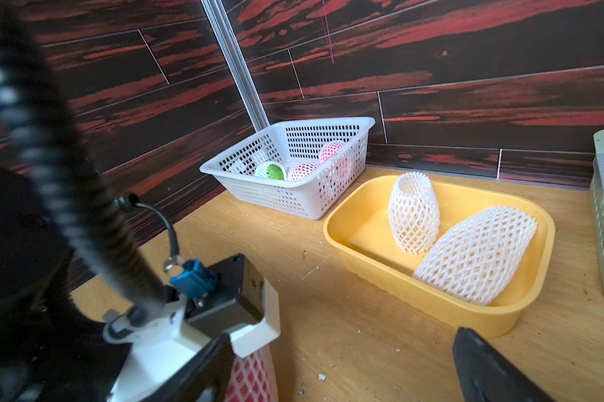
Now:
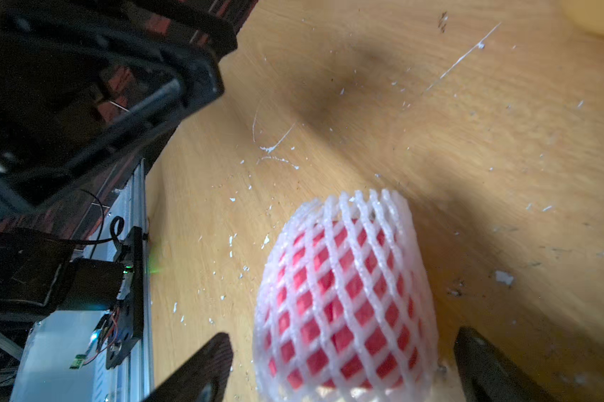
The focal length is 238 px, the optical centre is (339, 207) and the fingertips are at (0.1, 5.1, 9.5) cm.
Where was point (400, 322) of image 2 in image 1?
out of view
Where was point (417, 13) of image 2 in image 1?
[294, 248]
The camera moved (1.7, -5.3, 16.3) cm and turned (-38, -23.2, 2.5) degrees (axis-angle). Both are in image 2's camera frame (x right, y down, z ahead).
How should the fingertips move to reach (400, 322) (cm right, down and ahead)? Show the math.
In image 1: out of view, so can't triangulate
Estimated depth ≈ 8.6 cm
Right of the camera ≈ 2.2 cm
Down from the camera ≈ 3.9 cm
Offset = (right, down, depth) − fingertips = (2.2, 3.9, 8.6) − (0.1, 5.1, 9.5) = (2.1, -1.2, -0.9) cm
Would the fingertips close on that exact spot? maybe
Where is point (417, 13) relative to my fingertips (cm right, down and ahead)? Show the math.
In image 1: (294, 248)
Lens distortion: small, but non-square pixels can throw off triangulation
Estimated depth ≈ 20.1 cm
Right of the camera ≈ 6.6 cm
Down from the camera ≈ -15.3 cm
Offset = (right, down, depth) − fingertips = (6.6, -15.3, 20.1) − (0.1, 5.1, 9.5) = (6.5, -20.4, 10.6) cm
Would the fingertips close on that exact spot? no
